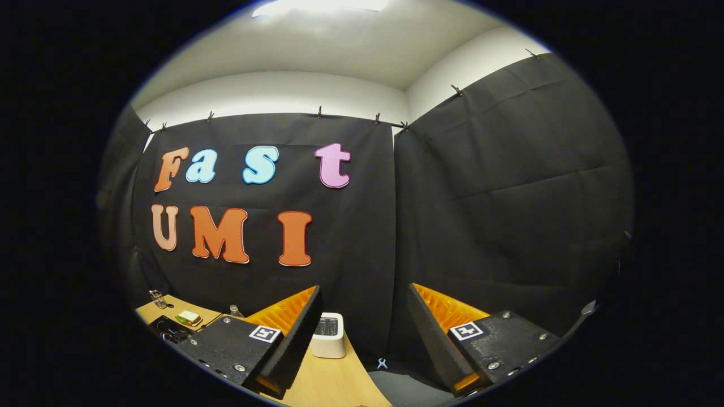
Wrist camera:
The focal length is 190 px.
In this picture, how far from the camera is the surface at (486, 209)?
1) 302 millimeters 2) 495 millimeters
2
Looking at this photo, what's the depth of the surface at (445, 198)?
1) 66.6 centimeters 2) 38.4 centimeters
1
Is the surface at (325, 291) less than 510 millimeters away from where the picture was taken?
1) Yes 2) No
2
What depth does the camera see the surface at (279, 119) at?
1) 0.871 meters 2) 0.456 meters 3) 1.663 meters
1
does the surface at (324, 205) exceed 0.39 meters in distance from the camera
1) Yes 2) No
1
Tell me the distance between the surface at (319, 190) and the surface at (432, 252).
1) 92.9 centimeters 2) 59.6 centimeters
2
